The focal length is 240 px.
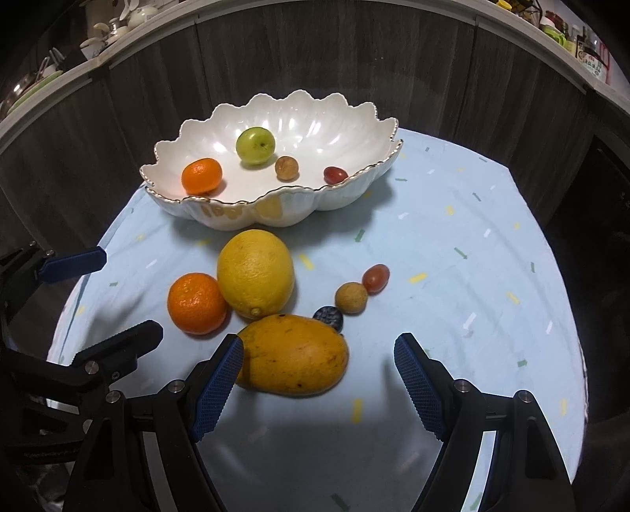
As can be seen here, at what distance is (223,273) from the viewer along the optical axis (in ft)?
0.467

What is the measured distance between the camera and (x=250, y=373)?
0.125m

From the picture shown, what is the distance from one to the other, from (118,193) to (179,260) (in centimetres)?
69.9

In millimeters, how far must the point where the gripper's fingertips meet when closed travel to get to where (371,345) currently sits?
46

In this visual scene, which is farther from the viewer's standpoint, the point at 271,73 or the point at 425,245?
the point at 271,73

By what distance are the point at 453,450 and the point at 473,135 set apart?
61.8 centimetres

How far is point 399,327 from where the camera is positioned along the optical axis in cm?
16.2

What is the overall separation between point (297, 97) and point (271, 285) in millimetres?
317

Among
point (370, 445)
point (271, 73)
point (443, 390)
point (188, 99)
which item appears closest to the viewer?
point (443, 390)

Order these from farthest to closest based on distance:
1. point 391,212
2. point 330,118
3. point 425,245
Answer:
point 330,118 > point 391,212 > point 425,245

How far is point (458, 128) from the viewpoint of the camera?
418mm

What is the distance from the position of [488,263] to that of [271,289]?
0.641ft

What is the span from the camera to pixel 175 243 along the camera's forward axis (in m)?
0.211

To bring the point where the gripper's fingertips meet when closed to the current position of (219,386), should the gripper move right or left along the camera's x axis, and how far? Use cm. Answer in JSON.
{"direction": "left", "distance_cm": 4.0}

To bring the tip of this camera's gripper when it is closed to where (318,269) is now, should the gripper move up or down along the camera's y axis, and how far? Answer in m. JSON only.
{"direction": "up", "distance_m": 0.038}

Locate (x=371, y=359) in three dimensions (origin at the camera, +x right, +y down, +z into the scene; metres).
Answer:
(0.035, 0.058, 0.150)

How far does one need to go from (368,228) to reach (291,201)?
0.090 meters

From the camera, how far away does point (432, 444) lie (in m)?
0.113

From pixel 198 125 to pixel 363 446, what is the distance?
39.9 cm

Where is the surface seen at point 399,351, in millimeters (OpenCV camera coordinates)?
(39, 39, 109)

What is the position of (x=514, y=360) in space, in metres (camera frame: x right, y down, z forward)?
(0.153, 0.070, 0.135)

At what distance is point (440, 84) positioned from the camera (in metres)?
0.346

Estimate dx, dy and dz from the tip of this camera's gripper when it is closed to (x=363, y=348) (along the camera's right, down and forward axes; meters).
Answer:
(0.029, 0.015, 0.026)

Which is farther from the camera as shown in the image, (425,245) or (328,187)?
(425,245)

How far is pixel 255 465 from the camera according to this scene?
4.30 inches

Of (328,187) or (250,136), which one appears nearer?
(328,187)

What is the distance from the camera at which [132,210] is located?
0.801ft
